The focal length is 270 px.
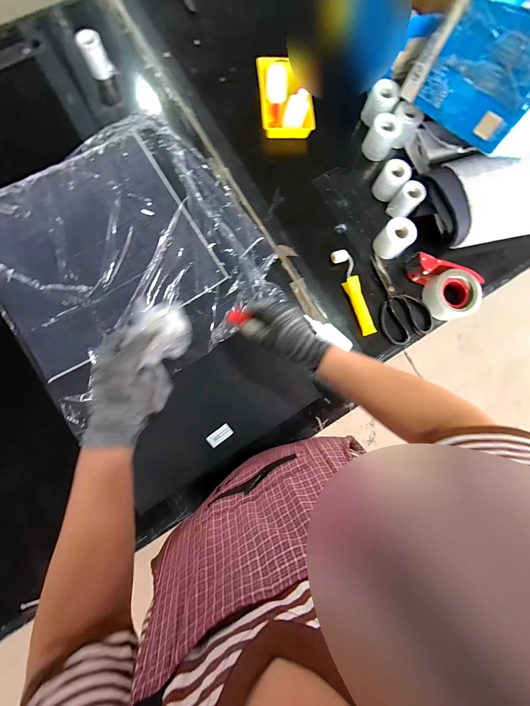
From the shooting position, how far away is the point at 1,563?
51.3 centimetres

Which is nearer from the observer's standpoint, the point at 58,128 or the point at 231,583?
the point at 231,583

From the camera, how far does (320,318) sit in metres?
0.605

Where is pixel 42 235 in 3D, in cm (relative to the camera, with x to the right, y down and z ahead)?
(-46.4, -24.5, 56.2)

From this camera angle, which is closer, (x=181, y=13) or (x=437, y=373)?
(x=181, y=13)

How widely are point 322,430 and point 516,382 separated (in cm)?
162.9

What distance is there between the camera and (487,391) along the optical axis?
1.472 m

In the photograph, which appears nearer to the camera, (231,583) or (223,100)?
(231,583)

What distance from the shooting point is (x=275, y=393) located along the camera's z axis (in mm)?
568

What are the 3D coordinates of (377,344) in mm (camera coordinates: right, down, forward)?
(254, -19, 609)

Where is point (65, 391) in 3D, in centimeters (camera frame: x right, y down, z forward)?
(-39.4, 7.6, 53.4)

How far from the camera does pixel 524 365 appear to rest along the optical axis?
1.509 m

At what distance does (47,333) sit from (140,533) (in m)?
0.431

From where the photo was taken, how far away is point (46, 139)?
0.653 m

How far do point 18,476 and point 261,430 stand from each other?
1.622 ft

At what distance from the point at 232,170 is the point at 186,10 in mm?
411

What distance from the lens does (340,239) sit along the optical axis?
2.092ft

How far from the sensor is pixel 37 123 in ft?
2.077

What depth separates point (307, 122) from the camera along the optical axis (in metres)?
0.628

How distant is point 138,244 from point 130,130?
24.2cm

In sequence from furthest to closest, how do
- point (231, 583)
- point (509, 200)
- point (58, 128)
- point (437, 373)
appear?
point (437, 373) → point (58, 128) → point (509, 200) → point (231, 583)

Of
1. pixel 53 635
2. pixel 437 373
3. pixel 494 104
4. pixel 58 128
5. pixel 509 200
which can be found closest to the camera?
pixel 53 635

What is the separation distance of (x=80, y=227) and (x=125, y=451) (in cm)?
50.5
